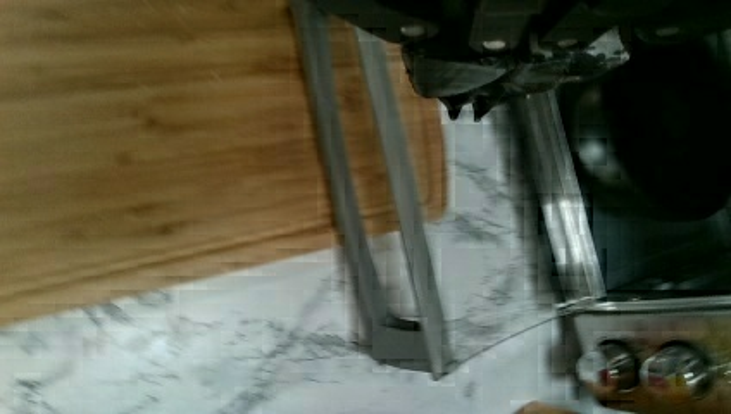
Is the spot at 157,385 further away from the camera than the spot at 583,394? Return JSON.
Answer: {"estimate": false}
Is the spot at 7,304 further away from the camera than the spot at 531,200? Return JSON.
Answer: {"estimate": false}
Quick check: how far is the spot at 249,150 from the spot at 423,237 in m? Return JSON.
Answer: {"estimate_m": 0.134}
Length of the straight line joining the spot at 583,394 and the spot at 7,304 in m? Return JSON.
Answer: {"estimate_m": 0.436}
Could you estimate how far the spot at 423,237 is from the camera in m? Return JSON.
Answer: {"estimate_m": 0.344}
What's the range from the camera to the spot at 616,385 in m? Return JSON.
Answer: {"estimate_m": 0.385}
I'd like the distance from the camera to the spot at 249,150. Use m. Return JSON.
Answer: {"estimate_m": 0.369}
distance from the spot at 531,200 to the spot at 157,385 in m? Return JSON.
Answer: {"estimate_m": 0.334}
